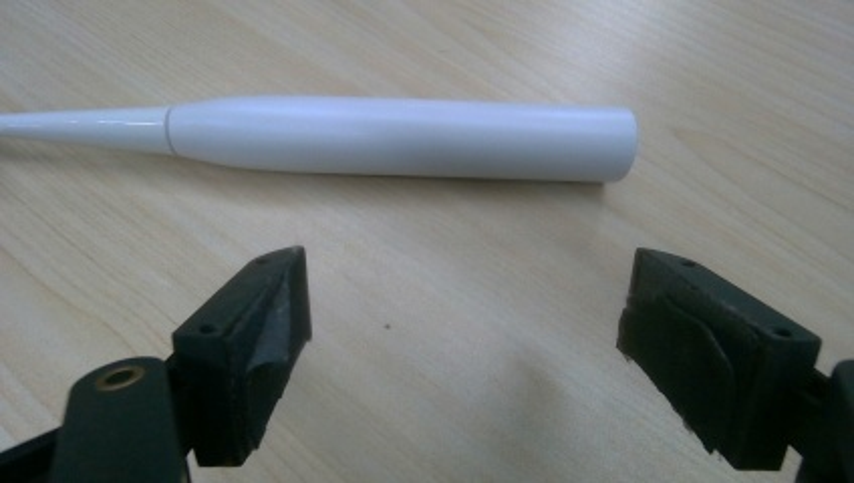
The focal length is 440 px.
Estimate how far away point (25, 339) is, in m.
0.121
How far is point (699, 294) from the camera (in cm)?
7.4
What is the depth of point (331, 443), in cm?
11.6
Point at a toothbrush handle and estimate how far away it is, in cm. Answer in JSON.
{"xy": [403, 139], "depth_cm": 13.9}
